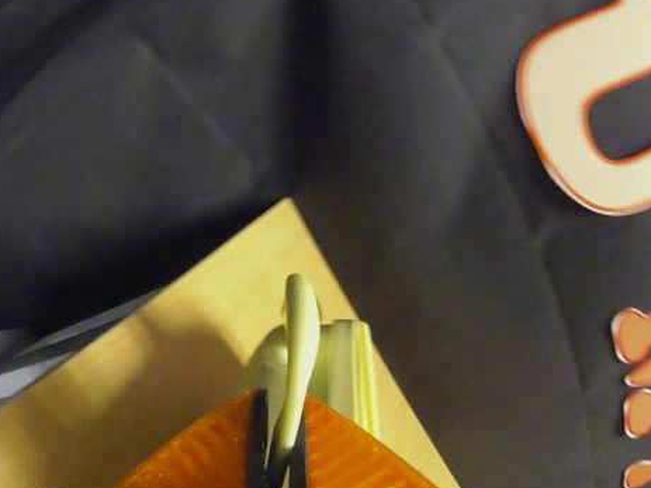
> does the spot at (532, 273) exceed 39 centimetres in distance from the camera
yes
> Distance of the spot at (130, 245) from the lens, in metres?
0.820 metres
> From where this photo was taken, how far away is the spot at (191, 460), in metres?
0.103 metres
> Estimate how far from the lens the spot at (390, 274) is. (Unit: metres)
0.781 metres
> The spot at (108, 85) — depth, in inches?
25.6 inches
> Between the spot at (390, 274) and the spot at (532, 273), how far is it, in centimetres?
24.7 centimetres
